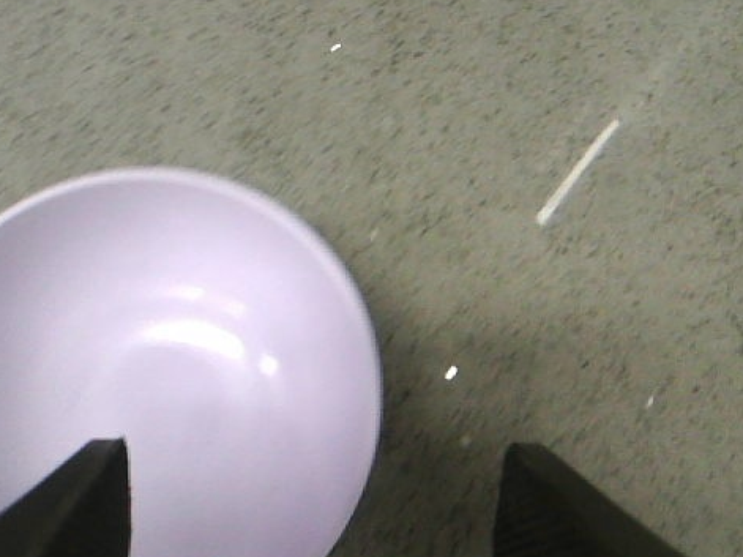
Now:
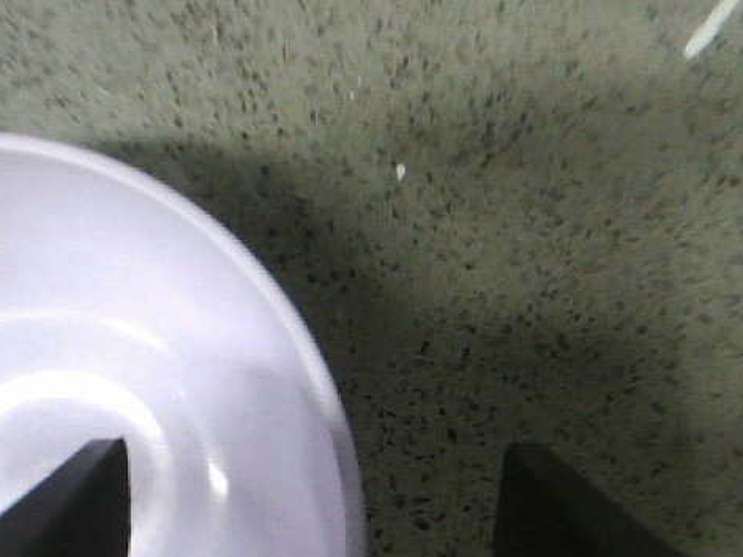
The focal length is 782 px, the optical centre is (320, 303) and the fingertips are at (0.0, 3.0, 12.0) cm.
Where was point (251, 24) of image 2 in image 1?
[285, 143]
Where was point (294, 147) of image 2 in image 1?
[310, 215]
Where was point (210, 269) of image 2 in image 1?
[287, 254]
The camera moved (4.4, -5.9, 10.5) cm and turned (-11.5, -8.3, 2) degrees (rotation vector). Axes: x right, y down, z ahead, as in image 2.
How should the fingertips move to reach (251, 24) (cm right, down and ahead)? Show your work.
Same point in image 1: (285, 143)
Lens distortion: small
Without the rotation = (285, 143) rotated by (11.5, 8.3, -2) degrees = (392, -32)
Shift in x = 392 − 251 = 141 px
Pixels from centre = 392 − 320 = 72 px
Depth = (focal length × move right − pixels from centre × move ahead) ÷ shift = (782 × 4.4 − 72 × 10.5) ÷ 141 = (3440.8 − 756) ÷ 141 = 2684.8 ÷ 141 = 19.0 cm
Right of the camera = (x − centre x) × depth ÷ focal length = (251 − 320) × 19.0 ÷ 782 = -1.7 cm
Down from the camera = (y − centre y) × depth ÷ focal length = (24 − 303) × 19.0 ÷ 782 = -6.8 cm
From the fingertips = (right, down, depth) − fingertips = (-1.7, -6.8, 19.0) − (0.0, 3.0, 12.0) = (-1.7, -9.8, 7.0) cm
Is that point where the fingertips would close? no
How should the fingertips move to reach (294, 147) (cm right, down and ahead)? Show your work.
Same point in image 1: (310, 215)
Lens distortion: small
Without the rotation = (310, 215) rotated by (11.5, 8.3, -2) degrees = (420, 47)
Shift in x = 420 − 294 = 126 px
Pixels from centre = 420 − 320 = 100 px
Depth = (focal length × move right − pixels from centre × move ahead) ÷ shift = (782 × 4.4 − 100 × 10.5) ÷ 126 = (3440.8 − 1050) ÷ 126 = 2390.8 ÷ 126 = 19.0 cm
Right of the camera = (x − centre x) × depth ÷ focal length = (294 − 320) × 19.0 ÷ 782 = -0.6 cm
Down from the camera = (y − centre y) × depth ÷ focal length = (147 − 303) × 19.0 ÷ 782 = -3.8 cm
From the fingertips = (right, down, depth) − fingertips = (-0.6, -3.8, 19.0) − (0.0, 3.0, 12.0) = (-0.6, -6.8, 7.0) cm
Is that point where the fingertips would close? no
